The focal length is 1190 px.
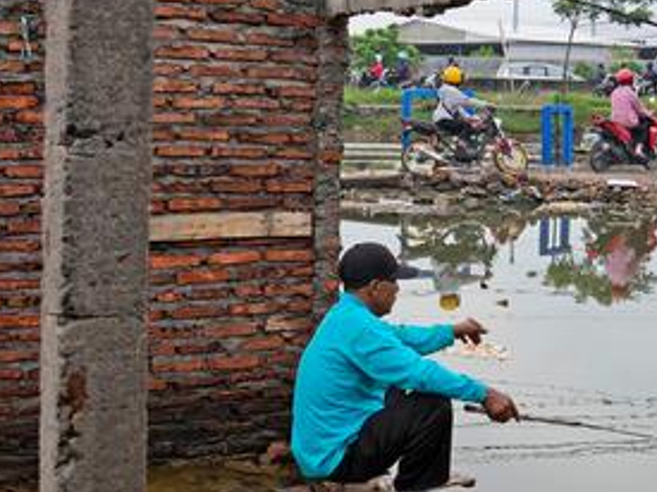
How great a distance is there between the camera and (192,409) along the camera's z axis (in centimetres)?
687

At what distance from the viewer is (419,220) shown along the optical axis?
1760cm

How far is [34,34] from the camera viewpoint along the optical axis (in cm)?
612

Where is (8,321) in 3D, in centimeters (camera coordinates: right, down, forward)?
(-167, 39, 621)

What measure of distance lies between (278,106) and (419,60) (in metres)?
37.7

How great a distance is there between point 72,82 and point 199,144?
3916 millimetres

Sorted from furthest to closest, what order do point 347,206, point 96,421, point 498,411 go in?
point 347,206, point 498,411, point 96,421

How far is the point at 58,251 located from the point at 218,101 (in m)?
4.02

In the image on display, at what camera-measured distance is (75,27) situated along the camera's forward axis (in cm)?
283

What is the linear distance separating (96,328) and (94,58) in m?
0.66

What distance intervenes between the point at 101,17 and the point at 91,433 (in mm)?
1016

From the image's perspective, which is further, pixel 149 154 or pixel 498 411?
pixel 498 411

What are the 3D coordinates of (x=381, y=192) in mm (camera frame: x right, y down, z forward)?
(900, -920, 20338)

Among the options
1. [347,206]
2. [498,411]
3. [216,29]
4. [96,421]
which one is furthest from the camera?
[347,206]

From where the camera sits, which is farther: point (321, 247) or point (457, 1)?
point (321, 247)

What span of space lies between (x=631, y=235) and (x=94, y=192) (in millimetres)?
14476

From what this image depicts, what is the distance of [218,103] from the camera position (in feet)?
22.3

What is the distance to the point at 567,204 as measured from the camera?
768 inches

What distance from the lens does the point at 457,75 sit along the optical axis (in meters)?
21.9

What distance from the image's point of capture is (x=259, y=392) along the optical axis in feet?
23.3

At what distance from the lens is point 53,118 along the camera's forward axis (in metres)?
2.89

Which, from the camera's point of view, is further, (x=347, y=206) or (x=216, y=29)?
(x=347, y=206)

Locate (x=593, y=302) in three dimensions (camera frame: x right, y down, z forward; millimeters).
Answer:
(2643, 559, 11819)
